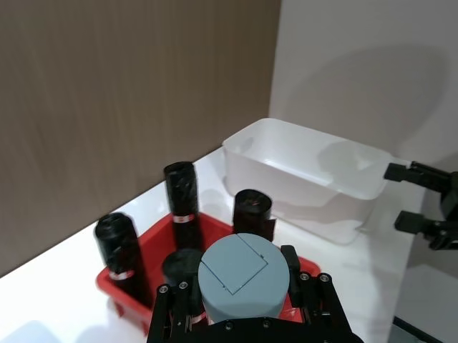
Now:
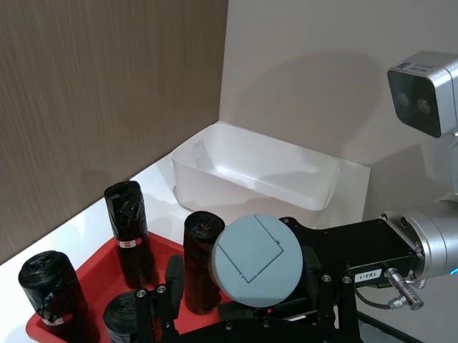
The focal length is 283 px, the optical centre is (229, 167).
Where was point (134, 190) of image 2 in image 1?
[189, 169]
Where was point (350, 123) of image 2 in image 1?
[407, 119]
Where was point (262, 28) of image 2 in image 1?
[315, 25]
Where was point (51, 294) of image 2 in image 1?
[119, 248]
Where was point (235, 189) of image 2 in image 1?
[282, 177]
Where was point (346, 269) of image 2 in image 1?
moved
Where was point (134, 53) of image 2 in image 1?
[192, 51]
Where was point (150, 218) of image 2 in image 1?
[201, 204]
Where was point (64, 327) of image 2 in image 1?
[127, 282]
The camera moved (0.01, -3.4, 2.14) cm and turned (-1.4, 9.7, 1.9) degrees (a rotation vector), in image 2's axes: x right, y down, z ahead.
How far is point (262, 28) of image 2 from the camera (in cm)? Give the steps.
Same point in image 1: (315, 25)
Lens distortion: small
Corrected for the turn = (315, 25) rotated by (1.4, -9.7, -1.9) degrees = (261, 19)
Disparity in y = 19 − 28 = -9 px, too small to triangulate
Estimated depth ≈ 71.9 cm
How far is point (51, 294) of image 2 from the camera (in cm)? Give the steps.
Same point in image 1: (119, 248)
Lens distortion: small
Corrected for the turn = (119, 248) rotated by (1.4, -9.7, -1.9) degrees = (63, 252)
Disparity in y = 252 − 294 = -42 px
Pixels from centre = 252 − 167 = 85 px
Depth = (focal length × move down − pixels from centre × move ahead) / disparity = (283 × (-3.4) − 85 × 2.14) / (-42) = (-962.2 − 181.9) / (-42) = -1144.1 / (-42) = 27.2 cm
